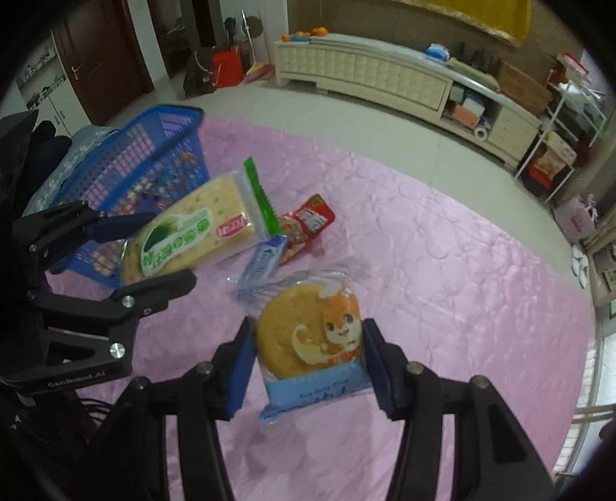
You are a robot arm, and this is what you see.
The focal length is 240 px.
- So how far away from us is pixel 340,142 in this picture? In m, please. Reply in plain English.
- Seen from the camera, pixel 340,142 lies at a depth of 1.004 meters.
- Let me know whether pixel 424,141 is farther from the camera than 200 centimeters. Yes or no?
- No
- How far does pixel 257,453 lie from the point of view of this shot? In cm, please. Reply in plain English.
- In camera coordinates, pixel 257,453 has a depth of 17.2 centimeters.
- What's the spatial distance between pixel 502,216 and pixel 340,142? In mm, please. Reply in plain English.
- The straight-line distance between pixel 502,216 and pixel 340,142 is 866 millimeters.
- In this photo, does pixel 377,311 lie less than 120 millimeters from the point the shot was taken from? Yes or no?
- No
